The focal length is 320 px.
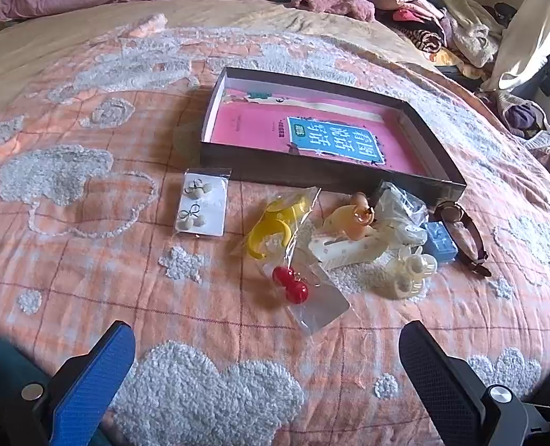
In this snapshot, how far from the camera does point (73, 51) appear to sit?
1.798 feet

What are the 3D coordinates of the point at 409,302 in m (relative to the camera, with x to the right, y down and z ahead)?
(0.118, 0.068, 0.258)

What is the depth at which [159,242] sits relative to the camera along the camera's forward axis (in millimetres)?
249

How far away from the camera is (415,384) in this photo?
0.298ft

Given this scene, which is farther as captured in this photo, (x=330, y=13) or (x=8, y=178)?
(x=330, y=13)

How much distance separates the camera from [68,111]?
351 mm

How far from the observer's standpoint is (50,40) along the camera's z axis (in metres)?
0.657

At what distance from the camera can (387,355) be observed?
0.729 ft

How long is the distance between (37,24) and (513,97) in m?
2.287

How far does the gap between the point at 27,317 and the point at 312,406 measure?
0.222m

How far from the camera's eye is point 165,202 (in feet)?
0.904

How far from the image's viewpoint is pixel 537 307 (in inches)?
10.82

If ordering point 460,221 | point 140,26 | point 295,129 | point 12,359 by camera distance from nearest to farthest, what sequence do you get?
point 12,359 → point 460,221 → point 295,129 → point 140,26

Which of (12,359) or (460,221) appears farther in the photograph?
(460,221)

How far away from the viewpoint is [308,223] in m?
0.277

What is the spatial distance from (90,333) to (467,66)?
2001 mm

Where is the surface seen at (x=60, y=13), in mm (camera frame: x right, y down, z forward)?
(-959, -976, 987)

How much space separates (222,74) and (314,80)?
140 millimetres

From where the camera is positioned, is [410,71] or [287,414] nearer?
[287,414]

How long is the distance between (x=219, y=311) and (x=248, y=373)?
0.049m

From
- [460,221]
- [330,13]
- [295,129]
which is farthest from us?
[330,13]

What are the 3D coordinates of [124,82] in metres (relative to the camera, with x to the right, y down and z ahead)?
(-0.230, -0.222, 0.428)

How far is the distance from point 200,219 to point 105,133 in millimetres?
199
